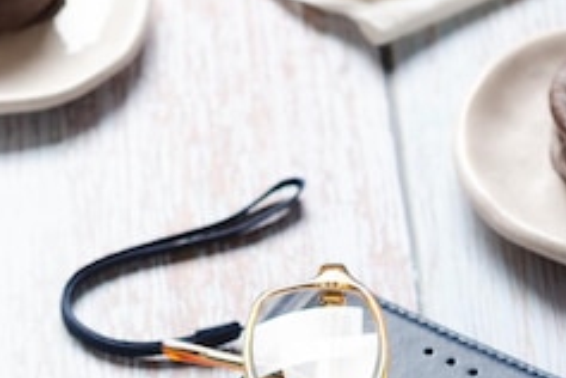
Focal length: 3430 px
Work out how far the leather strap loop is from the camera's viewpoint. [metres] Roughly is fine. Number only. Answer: 0.87
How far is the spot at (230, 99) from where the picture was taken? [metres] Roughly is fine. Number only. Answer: 0.92
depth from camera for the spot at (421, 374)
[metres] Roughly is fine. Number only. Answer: 0.81
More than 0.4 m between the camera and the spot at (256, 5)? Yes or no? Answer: Yes.
